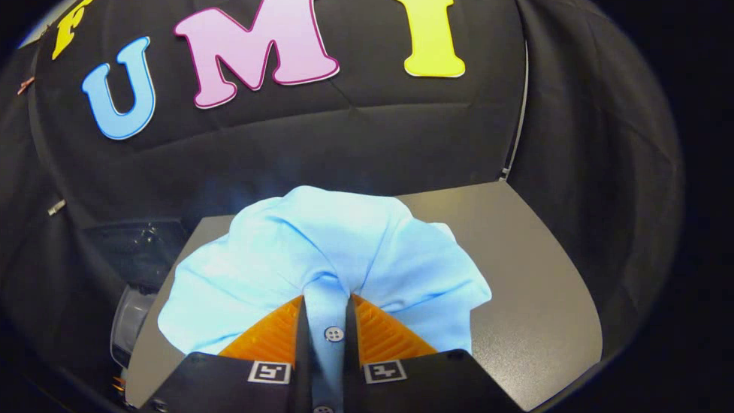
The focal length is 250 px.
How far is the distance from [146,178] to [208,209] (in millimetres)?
237

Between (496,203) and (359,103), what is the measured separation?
0.40 meters

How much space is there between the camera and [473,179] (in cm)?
69.8

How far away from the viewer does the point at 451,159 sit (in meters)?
0.64

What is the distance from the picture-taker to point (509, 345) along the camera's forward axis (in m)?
0.12

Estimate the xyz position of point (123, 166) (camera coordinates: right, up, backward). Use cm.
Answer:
(-73.3, 13.4, -46.3)

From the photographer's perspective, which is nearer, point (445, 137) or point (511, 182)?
point (445, 137)

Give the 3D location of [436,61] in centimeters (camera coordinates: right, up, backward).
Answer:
(17.4, 37.5, -45.9)

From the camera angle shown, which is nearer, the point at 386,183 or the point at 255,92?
the point at 255,92

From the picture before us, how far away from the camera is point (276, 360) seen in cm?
7.5

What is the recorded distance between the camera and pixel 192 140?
1.580ft

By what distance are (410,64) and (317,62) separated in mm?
206

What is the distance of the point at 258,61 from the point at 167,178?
44.9 cm

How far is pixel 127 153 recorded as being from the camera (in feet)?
1.46

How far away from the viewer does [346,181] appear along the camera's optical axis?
62.7cm

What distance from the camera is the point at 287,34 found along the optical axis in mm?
375

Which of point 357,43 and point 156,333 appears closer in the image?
point 156,333
